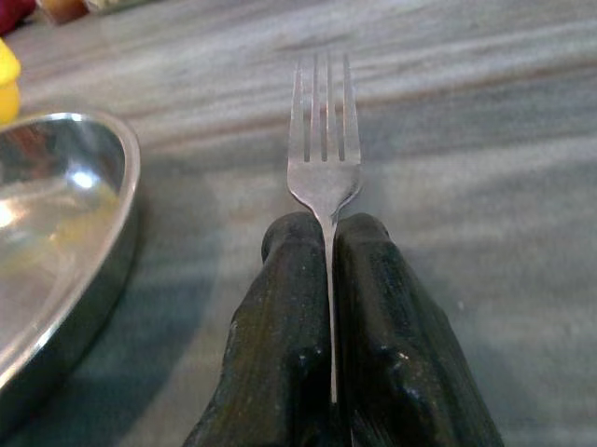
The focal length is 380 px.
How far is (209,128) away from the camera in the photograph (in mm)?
171

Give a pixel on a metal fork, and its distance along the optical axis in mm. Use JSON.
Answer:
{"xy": [325, 157], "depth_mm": 137}

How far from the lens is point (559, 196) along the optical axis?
100 millimetres

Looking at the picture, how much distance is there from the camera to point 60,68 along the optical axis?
306mm

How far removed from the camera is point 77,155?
5.97 inches

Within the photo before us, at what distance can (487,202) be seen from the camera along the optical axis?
0.344 feet

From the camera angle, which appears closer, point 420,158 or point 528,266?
point 528,266

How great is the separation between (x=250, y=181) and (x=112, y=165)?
0.174 feet

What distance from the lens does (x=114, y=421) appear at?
0.296 feet

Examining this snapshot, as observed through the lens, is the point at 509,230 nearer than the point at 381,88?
Yes

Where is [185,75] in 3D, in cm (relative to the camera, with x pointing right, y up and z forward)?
(-6.5, 8.3, 22.3)

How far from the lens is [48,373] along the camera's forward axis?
0.09 metres

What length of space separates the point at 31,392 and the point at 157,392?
30 millimetres

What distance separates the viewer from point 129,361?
10.0 cm

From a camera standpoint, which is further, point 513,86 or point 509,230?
point 513,86

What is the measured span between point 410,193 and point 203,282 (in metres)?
0.07

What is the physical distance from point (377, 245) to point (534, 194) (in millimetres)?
52

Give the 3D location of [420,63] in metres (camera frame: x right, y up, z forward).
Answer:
(0.053, 0.066, 0.161)
